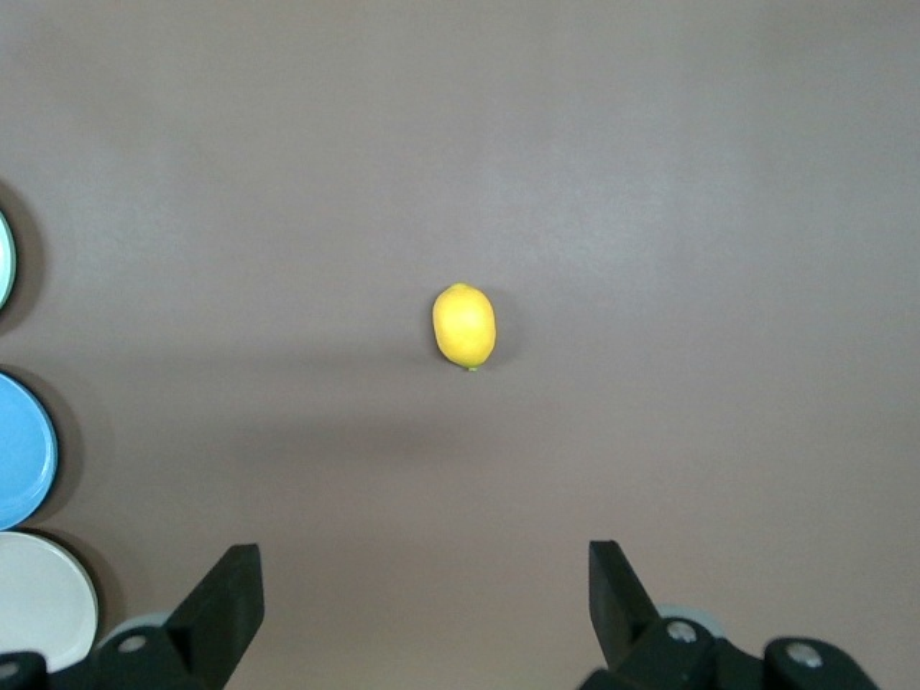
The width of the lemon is 61 millimetres.
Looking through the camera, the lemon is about 552 millimetres away.
